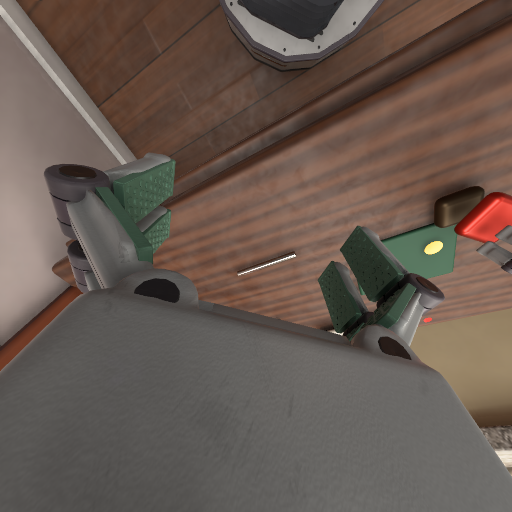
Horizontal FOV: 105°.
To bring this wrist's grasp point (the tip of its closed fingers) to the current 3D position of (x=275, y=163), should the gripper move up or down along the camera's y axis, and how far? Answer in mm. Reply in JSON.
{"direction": "up", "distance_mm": 158}

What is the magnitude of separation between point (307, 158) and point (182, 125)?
92.9 centimetres

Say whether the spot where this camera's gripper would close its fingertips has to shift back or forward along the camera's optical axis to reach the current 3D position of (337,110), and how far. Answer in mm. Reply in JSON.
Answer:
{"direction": "forward", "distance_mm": 216}

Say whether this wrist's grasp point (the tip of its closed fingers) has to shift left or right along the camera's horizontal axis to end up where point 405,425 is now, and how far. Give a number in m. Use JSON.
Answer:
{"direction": "right", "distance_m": 0.023}

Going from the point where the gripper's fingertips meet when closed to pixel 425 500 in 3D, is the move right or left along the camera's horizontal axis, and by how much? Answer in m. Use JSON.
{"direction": "right", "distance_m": 0.020}

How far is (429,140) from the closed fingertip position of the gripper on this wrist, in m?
0.41

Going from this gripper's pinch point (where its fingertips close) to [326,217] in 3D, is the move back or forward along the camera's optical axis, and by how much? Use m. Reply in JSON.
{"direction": "forward", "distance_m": 0.300}

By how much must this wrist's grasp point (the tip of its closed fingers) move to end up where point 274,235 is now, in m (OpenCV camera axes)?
(0.041, -0.032, 0.333)

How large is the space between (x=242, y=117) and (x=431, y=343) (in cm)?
153.8

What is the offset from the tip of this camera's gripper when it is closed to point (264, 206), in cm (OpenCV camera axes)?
(1.6, -9.0, 29.1)

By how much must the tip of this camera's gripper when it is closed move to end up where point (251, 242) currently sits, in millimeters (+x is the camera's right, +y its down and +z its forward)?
(-13, -16, 347)

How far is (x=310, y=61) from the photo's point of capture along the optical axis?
0.69 m

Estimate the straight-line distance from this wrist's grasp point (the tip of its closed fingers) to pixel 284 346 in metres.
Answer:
0.10

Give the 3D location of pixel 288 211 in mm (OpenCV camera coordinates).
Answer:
(71, -97, 424)

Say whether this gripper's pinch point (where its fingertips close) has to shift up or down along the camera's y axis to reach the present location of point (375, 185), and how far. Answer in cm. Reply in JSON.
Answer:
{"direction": "up", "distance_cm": 12.2}

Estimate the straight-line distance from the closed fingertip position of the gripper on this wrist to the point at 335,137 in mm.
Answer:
315

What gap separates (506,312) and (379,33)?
4.741ft

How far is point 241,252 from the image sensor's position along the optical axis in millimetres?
494

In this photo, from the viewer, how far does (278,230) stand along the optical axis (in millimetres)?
452

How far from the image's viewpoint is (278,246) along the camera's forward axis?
478 mm
